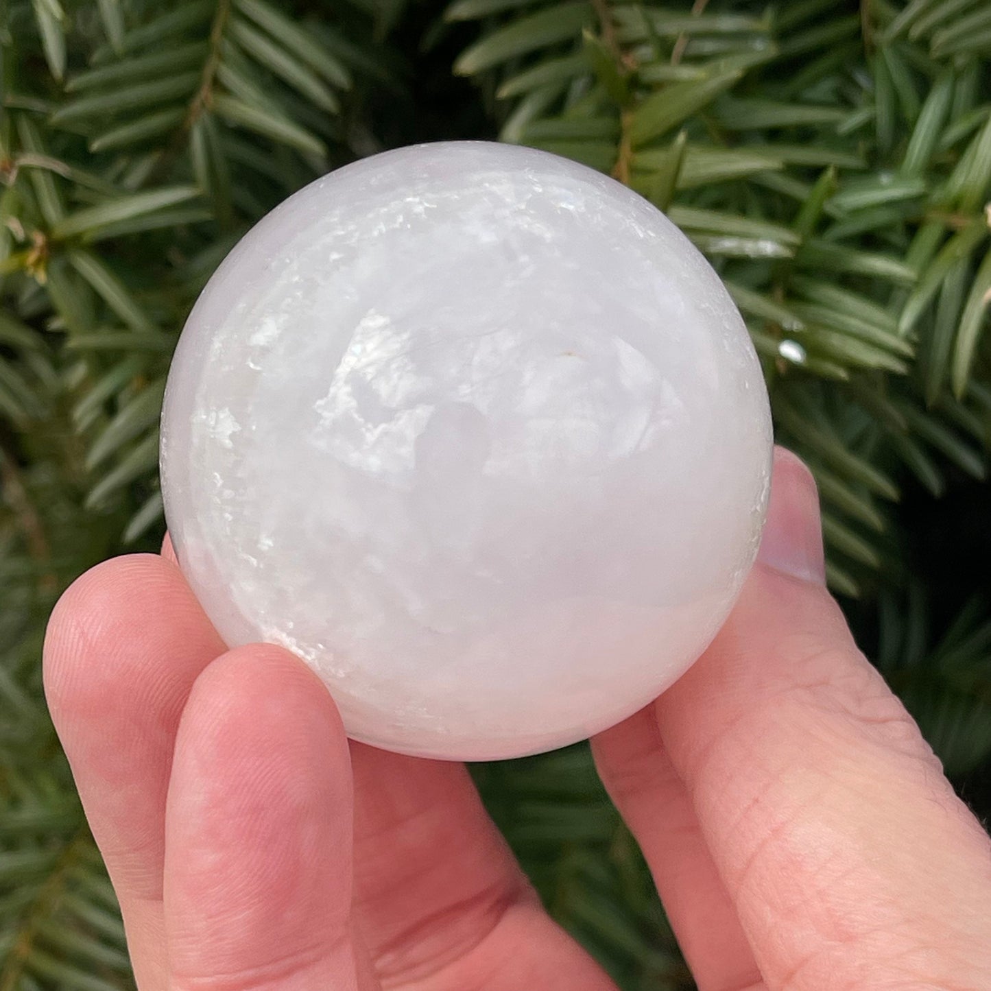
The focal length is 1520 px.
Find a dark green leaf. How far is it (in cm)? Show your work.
Location: (122, 210)
Edge pixels: (51, 231), (196, 188)
Size in the image = √((196 - 51)² + (231 - 188)²) = 151 px
Real size ≈ 1.8 cm
Distance = focal length × real size / size in the image = 1520 × 1.8 / 151 = 18.1 cm
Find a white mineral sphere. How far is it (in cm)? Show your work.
Location: (469, 449)
Edge pixels: (271, 216), (672, 677)
Size in the image = √((672 - 271)² + (677 - 216)²) = 611 px
Real size ≈ 6.3 cm
Distance = focal length × real size / size in the image = 1520 × 6.3 / 611 = 15.7 cm
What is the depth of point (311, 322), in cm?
15.5
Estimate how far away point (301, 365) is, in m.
0.154
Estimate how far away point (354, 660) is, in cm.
15.8
